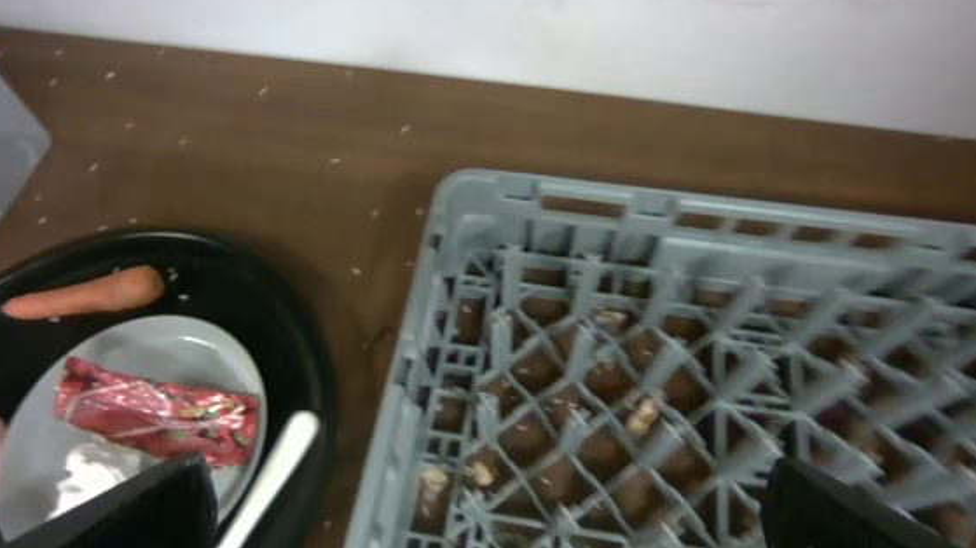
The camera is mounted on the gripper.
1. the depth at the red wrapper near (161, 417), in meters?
0.397 m
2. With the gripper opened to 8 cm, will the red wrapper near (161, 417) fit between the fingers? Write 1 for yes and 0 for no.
1
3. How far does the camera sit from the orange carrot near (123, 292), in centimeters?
44.7 cm
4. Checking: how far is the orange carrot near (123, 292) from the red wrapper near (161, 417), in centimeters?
11.7 cm
